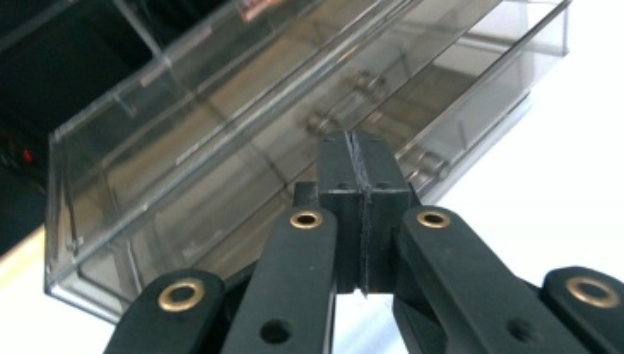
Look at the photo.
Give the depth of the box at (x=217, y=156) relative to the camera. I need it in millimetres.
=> The box at (x=217, y=156) sits about 130 mm away.
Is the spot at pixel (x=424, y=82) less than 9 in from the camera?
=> yes
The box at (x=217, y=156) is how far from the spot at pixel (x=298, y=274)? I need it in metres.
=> That's roughly 0.078 m.
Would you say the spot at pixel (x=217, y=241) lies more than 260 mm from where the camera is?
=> no
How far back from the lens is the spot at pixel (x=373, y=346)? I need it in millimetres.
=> The spot at pixel (x=373, y=346) sits about 162 mm away.
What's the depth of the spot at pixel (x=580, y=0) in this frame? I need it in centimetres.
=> I'd say 25.5 cm.
